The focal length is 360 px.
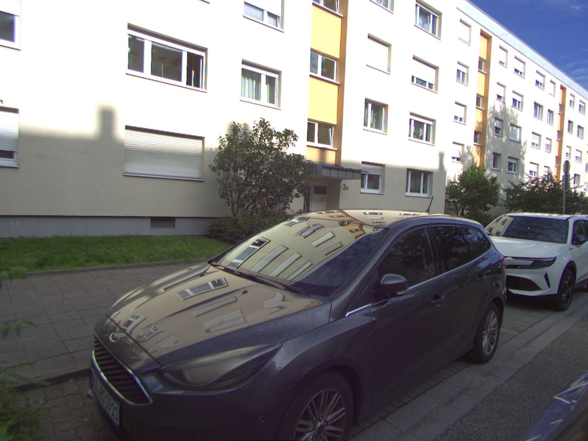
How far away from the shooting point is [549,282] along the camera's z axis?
5932mm

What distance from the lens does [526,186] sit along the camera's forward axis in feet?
115

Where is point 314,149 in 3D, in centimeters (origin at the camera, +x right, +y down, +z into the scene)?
(82, -284, 1518)

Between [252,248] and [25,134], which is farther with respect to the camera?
[25,134]

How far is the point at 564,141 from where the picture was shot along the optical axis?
136 feet

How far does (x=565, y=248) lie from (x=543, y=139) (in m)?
37.9

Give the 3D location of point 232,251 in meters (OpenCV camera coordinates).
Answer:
(-0.57, 0.27, 3.37)

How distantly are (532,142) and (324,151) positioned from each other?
29026mm

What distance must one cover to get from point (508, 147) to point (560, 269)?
100 feet

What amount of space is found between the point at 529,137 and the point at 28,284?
39.9 m

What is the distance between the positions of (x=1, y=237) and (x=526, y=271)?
10.8m

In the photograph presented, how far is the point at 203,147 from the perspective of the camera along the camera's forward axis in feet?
38.7

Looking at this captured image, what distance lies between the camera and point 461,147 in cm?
2760

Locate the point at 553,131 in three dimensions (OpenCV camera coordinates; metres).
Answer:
(26.34, -8.76, 38.68)

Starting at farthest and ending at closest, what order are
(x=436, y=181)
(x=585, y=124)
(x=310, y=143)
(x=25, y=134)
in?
(x=585, y=124) → (x=436, y=181) → (x=310, y=143) → (x=25, y=134)

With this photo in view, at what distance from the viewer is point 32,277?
18.2 ft

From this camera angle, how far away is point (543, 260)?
5.99 m

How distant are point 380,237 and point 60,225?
30.7 ft

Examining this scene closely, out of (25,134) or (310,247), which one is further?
(25,134)

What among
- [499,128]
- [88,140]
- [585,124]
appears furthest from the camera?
[585,124]

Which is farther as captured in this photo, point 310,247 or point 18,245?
point 18,245

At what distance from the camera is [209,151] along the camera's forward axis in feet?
38.6

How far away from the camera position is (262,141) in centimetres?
1075
